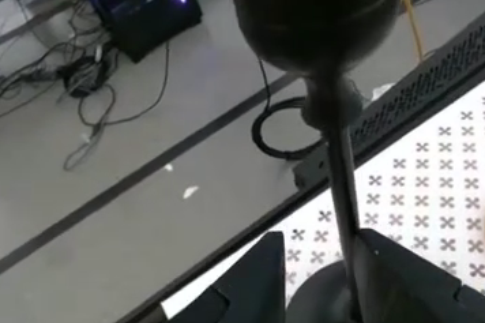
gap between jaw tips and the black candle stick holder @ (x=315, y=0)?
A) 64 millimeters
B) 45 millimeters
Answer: A
